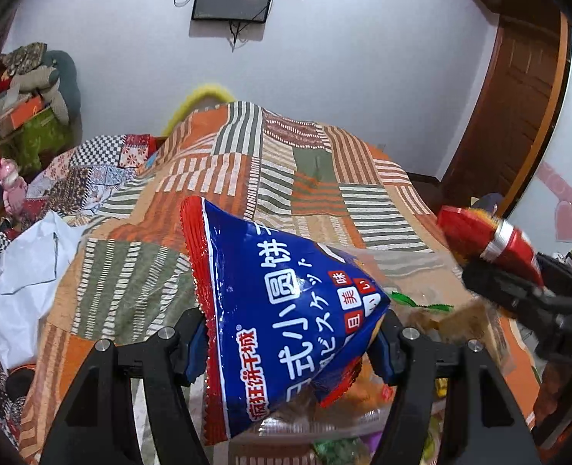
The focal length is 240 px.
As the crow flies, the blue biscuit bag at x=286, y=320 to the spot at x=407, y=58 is 1812 millimeters.
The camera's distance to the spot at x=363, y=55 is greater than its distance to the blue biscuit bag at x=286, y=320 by 1041 millimeters.
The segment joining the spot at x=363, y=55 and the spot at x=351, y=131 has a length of 564 millimeters.
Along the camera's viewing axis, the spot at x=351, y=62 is 1140 millimeters out.
